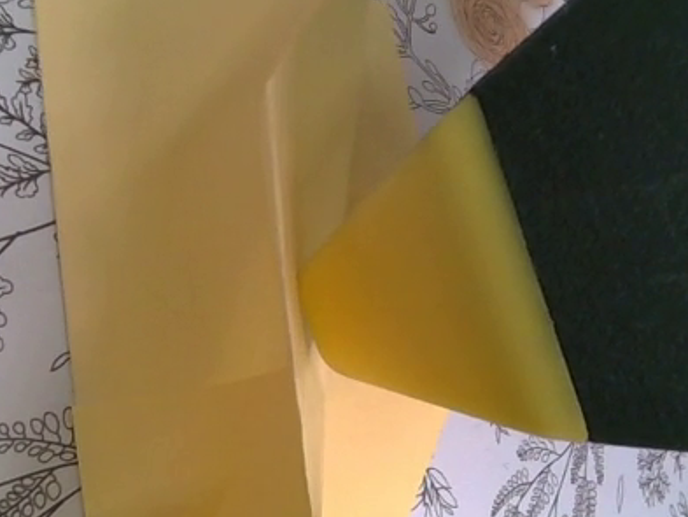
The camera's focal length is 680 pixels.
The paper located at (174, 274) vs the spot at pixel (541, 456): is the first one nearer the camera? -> yes
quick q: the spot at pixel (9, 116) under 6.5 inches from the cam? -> yes
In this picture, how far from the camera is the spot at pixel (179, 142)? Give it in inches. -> 5.1 inches
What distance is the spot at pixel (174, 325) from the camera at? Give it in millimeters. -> 118 millimeters
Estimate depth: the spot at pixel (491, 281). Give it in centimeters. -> 6.8 centimeters
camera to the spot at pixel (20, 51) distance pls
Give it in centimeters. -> 11.6 centimeters
